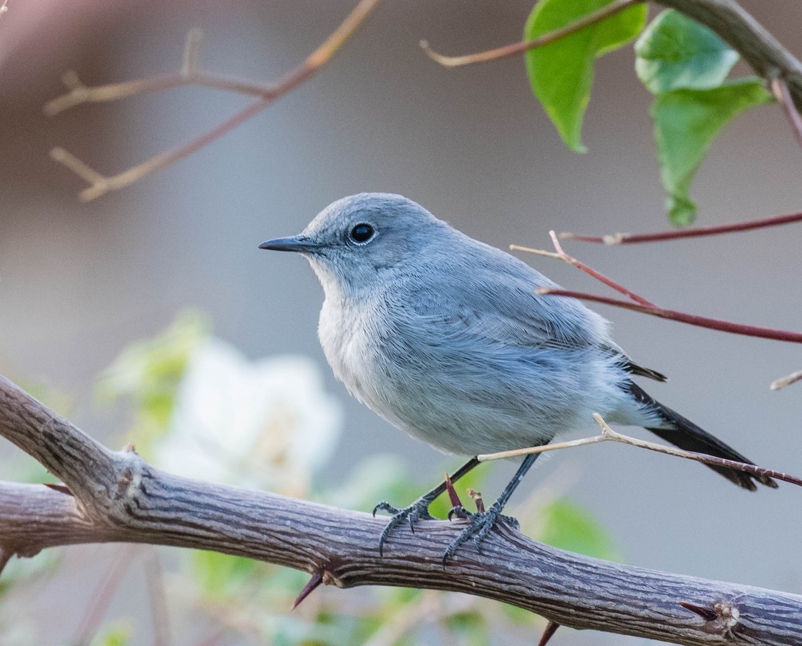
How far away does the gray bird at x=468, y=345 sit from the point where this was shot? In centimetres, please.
33.0 cm.
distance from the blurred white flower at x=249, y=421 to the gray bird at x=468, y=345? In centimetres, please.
9.3 cm.
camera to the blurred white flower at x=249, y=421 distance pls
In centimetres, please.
39.4 cm.
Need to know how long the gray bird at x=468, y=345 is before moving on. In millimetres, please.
147 mm.
